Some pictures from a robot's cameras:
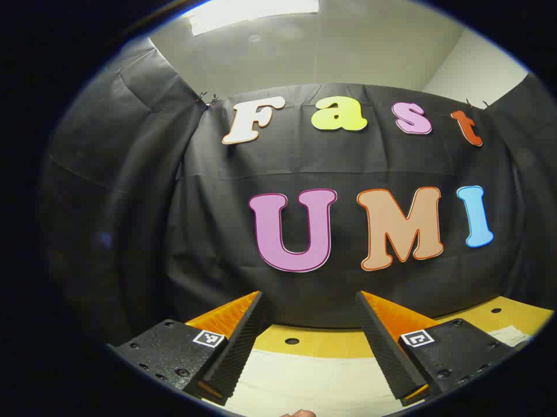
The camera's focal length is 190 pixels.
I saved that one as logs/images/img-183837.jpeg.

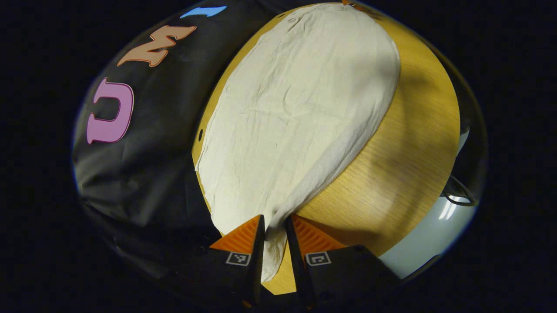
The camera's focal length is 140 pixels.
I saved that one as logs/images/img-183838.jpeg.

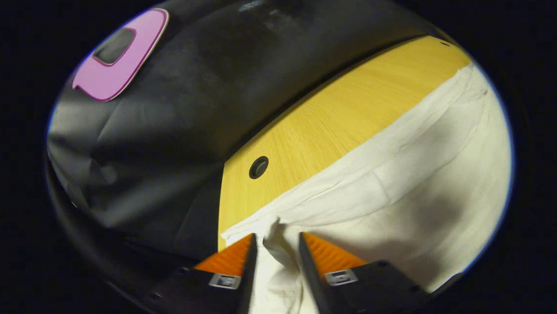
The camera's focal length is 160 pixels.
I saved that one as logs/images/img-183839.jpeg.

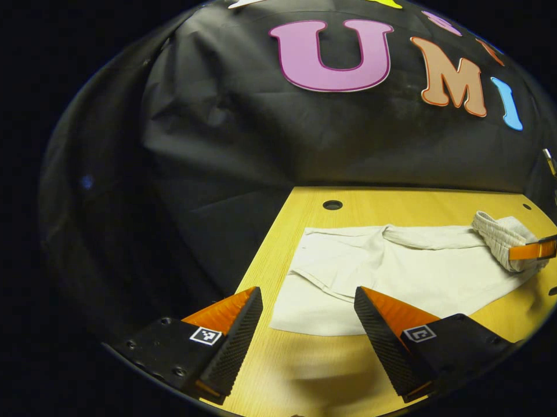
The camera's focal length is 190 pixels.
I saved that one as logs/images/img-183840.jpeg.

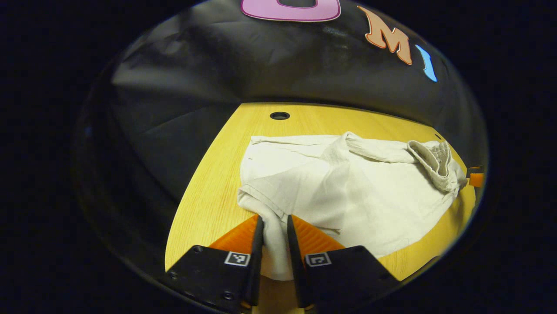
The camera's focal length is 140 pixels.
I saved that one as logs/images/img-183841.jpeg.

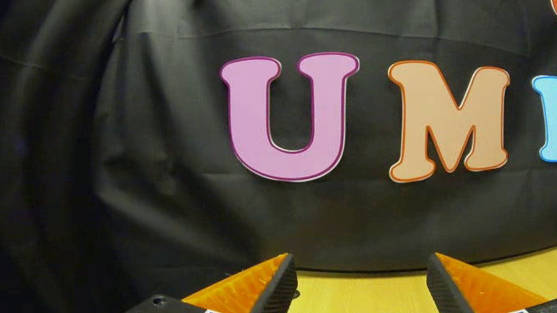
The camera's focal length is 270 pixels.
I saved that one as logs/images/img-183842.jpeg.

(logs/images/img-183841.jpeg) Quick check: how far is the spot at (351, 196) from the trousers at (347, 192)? approx. 7 mm
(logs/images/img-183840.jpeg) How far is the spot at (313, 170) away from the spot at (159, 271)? approx. 630 mm
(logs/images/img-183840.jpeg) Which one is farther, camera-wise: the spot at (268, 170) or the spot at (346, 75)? the spot at (268, 170)
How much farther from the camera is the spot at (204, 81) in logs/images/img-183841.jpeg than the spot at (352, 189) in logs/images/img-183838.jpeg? 211 mm
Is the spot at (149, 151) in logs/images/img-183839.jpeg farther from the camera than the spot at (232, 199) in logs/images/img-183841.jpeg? yes
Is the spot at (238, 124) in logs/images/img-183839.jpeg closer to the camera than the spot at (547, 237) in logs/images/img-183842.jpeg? yes
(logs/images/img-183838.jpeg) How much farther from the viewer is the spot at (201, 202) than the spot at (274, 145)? approx. 484 mm
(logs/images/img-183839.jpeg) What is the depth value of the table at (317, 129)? approx. 251 mm
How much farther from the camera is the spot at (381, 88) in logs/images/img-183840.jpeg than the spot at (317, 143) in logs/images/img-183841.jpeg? 63 mm
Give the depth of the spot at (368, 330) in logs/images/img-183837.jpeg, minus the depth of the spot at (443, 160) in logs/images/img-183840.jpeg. -301 mm
